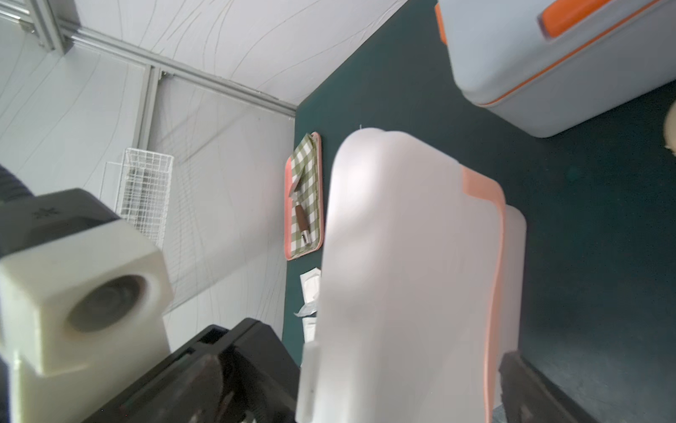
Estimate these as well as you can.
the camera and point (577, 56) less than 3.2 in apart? no
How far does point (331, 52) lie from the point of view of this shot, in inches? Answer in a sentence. From the lens, point (331, 52) is about 27.3 in away.
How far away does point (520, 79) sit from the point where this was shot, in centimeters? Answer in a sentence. In this image, the depth of point (520, 79) is roughly 20.8 cm.
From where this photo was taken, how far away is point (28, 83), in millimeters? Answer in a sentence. The estimated depth of point (28, 83) from the camera is 625 mm.
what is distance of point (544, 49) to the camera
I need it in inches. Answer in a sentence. The distance between the lens and point (544, 49) is 7.3 in.
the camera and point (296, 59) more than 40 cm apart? yes
